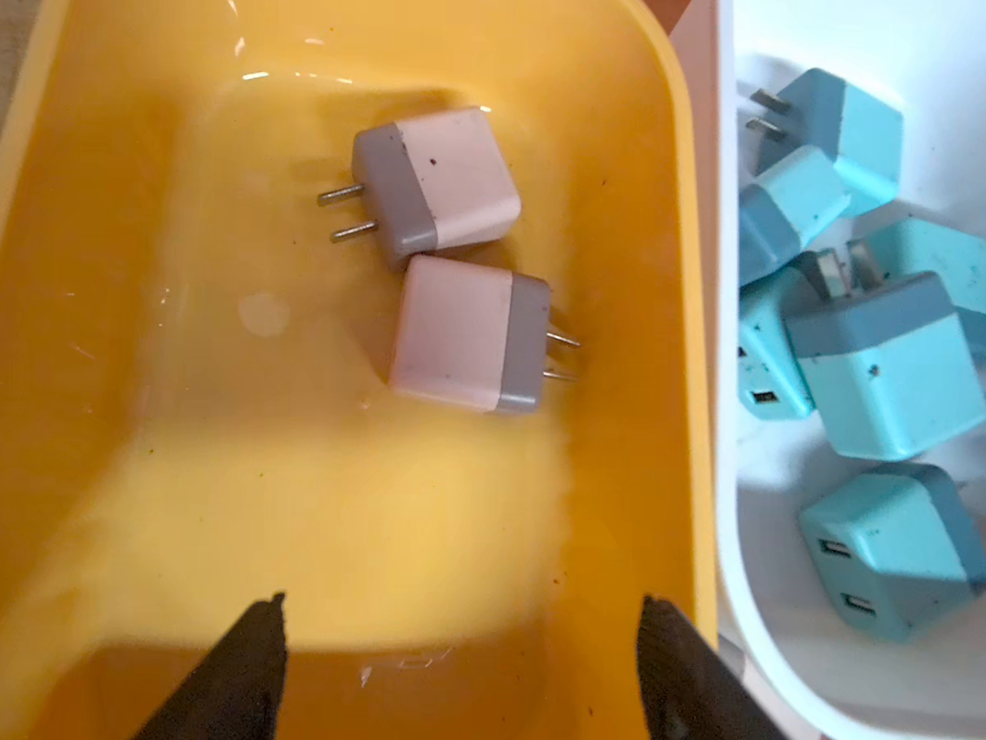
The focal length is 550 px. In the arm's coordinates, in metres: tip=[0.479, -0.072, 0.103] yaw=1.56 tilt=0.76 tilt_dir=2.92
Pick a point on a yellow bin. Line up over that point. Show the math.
Yellow bin: pixel (172, 455)
Going straight down, the gripper lands at: (404, 560)
Error right in the image ≈ -0.072 m
Error up in the image ≈ 0.029 m
Image right, in the arm's axes = (cos(yaw), sin(yaw)) = (cos(1.56), sin(1.56)) = (0.011, 1.000)
Image up, in the arm's axes = (-sin(yaw), cos(yaw)) = (-1.000, 0.011)
Move = error right × image right + error up × image up = -0.072 × (0.011, 1.000) + 0.029 × (-1.000, 0.011) = (-0.030, -0.072) m
Target = tip + move = (0.479, -0.072) + (-0.030, -0.072) = (0.449, -0.144) m
Distance to move = √((-0.030)² + (-0.072)²) = 0.078 m
Lined up already (within 0.02 m)? 0.078 ≥ 0.02, so no
